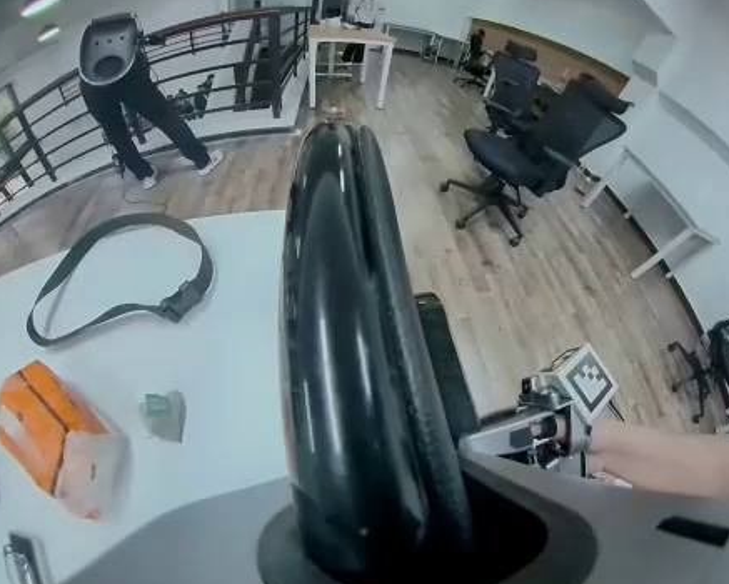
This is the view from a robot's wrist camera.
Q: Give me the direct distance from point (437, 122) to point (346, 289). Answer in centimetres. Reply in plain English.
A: Measured point to point, point (437, 122) and point (346, 289) are 315.3 centimeters apart.
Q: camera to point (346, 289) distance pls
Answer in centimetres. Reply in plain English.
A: From the lens, point (346, 289) is about 7.8 centimeters away.
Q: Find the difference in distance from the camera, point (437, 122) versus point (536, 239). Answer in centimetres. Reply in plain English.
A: The difference in camera distance, point (437, 122) minus point (536, 239), is 92.9 centimeters.
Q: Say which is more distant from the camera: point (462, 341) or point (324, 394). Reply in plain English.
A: Out of point (462, 341) and point (324, 394), the one further from the camera is point (462, 341).
